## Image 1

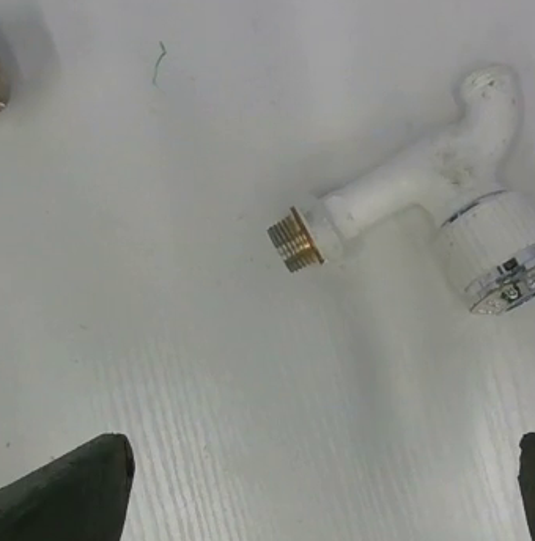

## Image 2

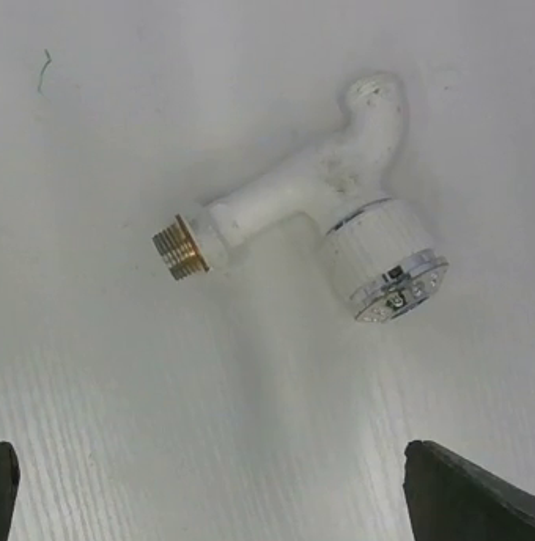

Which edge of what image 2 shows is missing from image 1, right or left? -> right
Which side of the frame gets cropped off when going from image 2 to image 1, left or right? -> right
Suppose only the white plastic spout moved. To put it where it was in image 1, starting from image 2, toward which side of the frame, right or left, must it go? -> right
